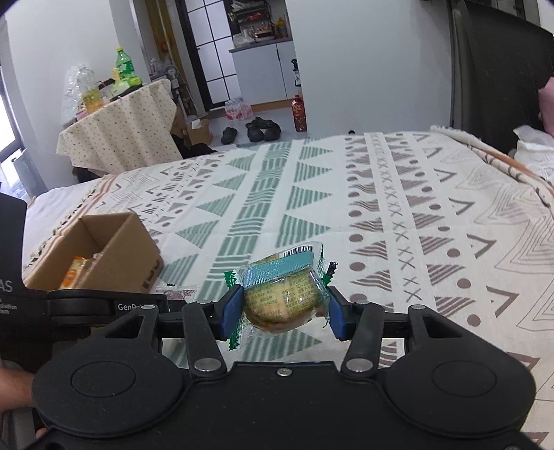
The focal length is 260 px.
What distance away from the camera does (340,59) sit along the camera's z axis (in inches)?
47.47

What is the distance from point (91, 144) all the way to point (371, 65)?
4.701 ft

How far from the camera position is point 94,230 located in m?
0.33

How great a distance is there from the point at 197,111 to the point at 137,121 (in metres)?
2.62

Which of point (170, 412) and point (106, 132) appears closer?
point (170, 412)

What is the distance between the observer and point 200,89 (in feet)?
9.65

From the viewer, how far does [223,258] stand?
335mm

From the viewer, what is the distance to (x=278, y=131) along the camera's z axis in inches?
72.48

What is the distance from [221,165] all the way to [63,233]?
1.637 ft

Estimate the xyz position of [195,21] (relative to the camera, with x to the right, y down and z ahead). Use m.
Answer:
(-1.103, -2.554, 2.290)

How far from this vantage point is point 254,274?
0.441 feet

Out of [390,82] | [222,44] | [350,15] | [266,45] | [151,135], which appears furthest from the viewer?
[222,44]

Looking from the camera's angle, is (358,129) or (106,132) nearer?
(106,132)

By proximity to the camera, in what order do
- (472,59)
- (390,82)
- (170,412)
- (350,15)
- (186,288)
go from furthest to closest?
1. (390,82)
2. (350,15)
3. (472,59)
4. (186,288)
5. (170,412)

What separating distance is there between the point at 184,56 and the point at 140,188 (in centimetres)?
302.0

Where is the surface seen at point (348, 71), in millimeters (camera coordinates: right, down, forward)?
(365, -884, 1240)

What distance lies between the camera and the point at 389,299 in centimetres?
23.9

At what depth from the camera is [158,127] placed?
88.6 cm

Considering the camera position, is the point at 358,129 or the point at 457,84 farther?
the point at 358,129

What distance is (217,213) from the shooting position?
1.419 feet

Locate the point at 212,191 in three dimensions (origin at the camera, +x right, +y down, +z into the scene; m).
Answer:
(-0.143, -0.071, 0.497)

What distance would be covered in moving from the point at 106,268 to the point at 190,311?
0.730 ft

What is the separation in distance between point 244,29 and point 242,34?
0.11 meters
